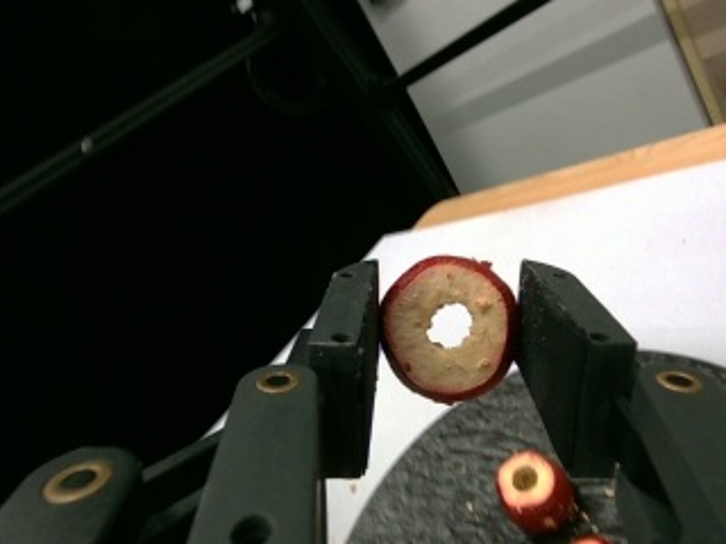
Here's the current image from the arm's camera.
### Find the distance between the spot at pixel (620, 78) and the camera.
About 1.35 metres.

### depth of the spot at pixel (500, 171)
About 1.80 metres.

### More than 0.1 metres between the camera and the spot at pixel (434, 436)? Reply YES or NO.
YES.

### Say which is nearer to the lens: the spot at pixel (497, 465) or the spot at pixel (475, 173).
The spot at pixel (497, 465).

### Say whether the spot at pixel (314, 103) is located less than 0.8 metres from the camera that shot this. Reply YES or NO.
NO.

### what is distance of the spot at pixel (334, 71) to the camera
About 1.52 metres.

